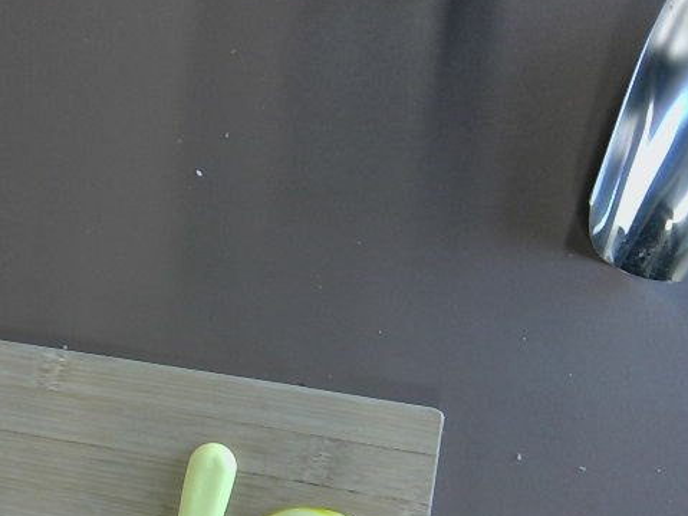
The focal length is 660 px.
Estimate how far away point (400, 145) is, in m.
0.323
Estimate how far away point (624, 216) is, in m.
0.296
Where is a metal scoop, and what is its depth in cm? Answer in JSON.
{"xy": [658, 191], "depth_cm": 29.2}
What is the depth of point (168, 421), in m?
0.313
